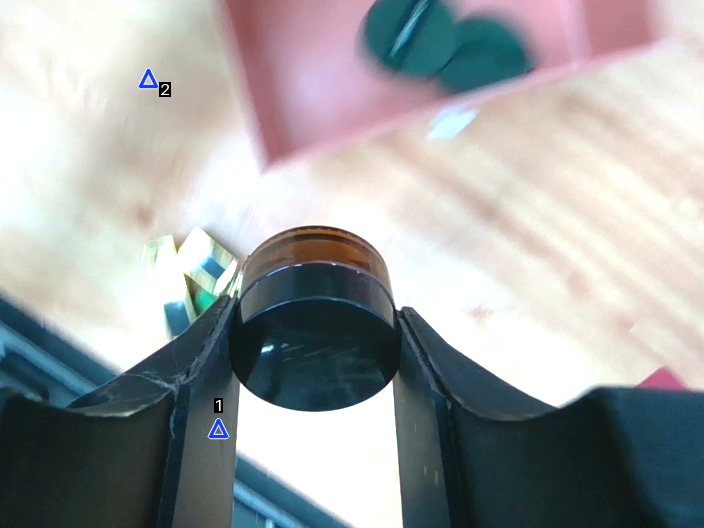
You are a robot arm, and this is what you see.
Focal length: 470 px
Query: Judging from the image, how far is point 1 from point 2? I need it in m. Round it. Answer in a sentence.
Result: They're about 0.31m apart.
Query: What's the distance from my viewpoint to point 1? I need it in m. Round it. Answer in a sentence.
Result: It's roughly 0.10m from the lens.
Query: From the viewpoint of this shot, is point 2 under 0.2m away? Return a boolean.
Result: false
